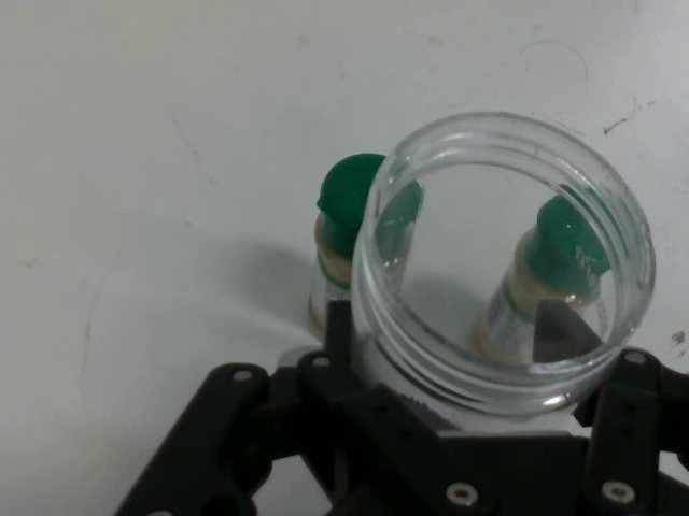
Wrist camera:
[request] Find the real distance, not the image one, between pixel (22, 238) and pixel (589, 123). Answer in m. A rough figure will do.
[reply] approximately 0.33 m
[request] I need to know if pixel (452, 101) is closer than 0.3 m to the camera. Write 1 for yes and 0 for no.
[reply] 0
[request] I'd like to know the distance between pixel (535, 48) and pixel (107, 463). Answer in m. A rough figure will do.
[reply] approximately 0.36 m
